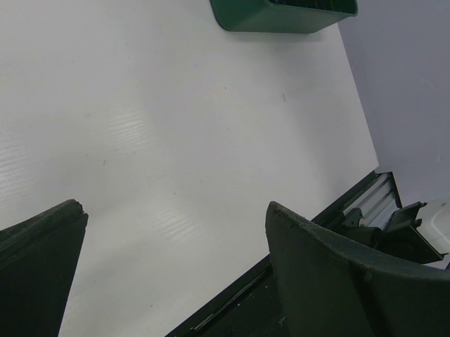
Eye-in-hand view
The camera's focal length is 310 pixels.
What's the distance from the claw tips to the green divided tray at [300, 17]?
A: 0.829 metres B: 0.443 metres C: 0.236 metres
B

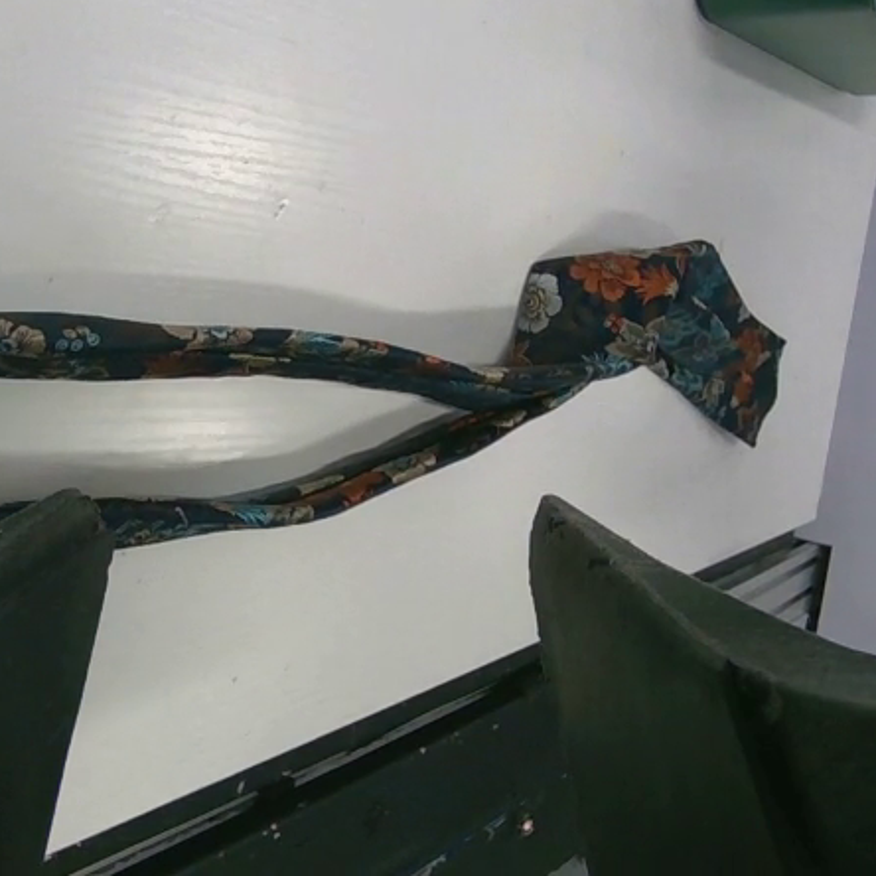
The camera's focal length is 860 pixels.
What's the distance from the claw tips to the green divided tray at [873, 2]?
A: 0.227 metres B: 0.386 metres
B

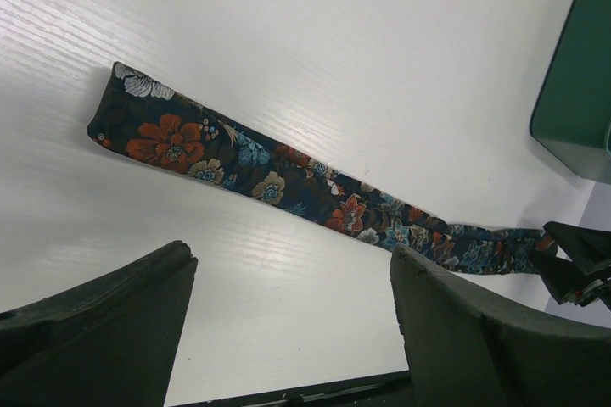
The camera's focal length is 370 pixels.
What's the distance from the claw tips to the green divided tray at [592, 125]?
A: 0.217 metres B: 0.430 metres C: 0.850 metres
B

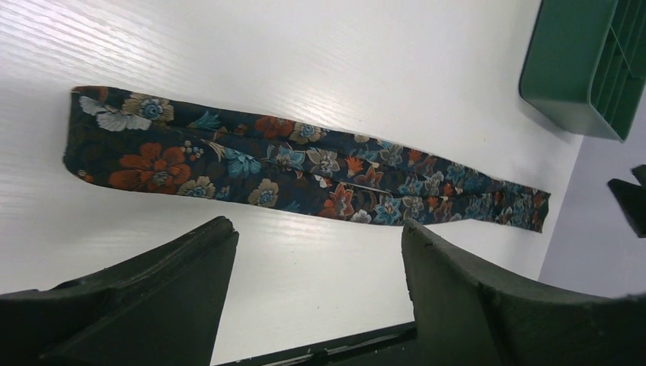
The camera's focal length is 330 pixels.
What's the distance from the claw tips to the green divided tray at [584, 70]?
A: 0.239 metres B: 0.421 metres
B

